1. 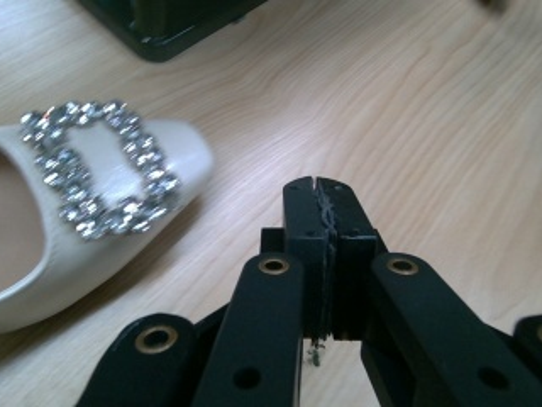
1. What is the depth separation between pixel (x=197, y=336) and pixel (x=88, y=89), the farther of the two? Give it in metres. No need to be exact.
0.13 m
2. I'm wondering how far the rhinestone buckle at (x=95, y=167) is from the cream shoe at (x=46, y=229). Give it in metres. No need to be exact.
0.03 m
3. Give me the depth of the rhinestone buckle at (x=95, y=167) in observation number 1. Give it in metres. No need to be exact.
0.13 m
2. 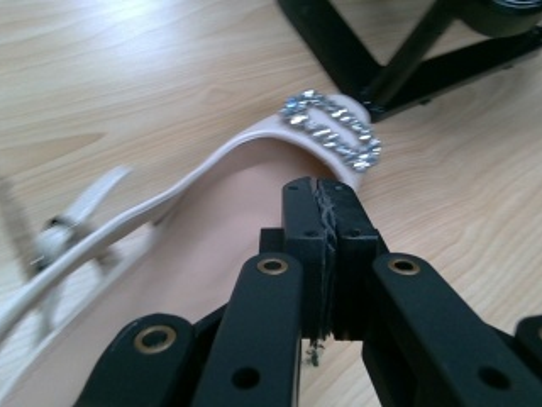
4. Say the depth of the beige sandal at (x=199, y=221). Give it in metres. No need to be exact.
0.19 m
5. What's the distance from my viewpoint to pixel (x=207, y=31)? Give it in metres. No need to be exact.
0.25 m
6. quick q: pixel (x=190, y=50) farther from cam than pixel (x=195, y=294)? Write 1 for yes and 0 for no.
1
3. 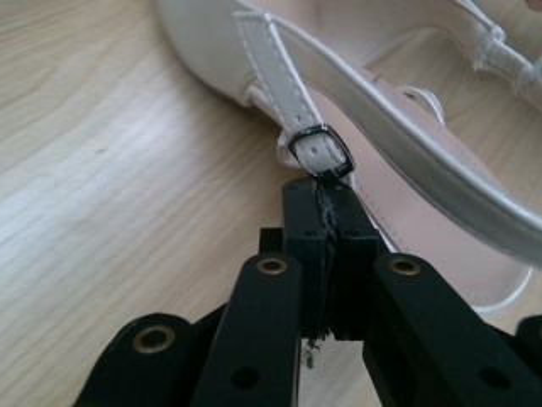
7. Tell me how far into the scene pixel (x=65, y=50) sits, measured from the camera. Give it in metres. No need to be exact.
0.14 m
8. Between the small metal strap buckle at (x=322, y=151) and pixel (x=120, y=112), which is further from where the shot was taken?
pixel (x=120, y=112)
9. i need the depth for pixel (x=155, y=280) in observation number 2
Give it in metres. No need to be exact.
0.18 m
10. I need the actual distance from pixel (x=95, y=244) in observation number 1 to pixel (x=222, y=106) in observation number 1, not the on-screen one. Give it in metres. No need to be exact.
0.11 m
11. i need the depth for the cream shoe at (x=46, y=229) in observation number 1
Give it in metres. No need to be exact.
0.11 m
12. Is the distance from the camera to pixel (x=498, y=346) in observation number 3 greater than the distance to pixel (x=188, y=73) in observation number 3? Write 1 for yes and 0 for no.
0
